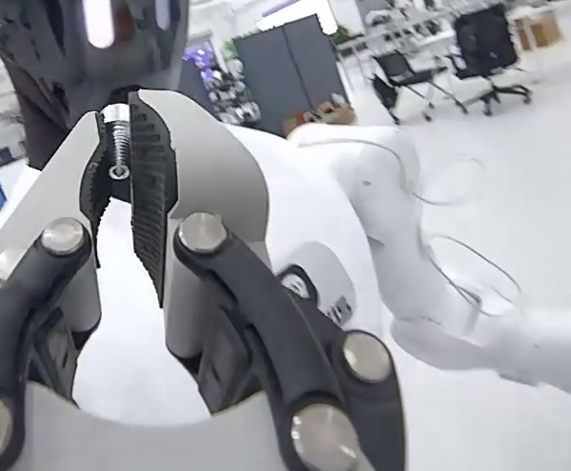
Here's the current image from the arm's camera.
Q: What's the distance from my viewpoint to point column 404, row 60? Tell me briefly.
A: Point column 404, row 60 is at a depth of 13.7ft.
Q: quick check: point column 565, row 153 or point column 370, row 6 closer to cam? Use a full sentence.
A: Of point column 565, row 153 and point column 370, row 6, the camera is closer to point column 565, row 153.
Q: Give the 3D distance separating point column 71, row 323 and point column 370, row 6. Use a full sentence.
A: A straight line from point column 71, row 323 to point column 370, row 6 would be 20.9ft long.
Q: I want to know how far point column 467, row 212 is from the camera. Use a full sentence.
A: Seen from the camera, point column 467, row 212 lies at a depth of 10.7ft.
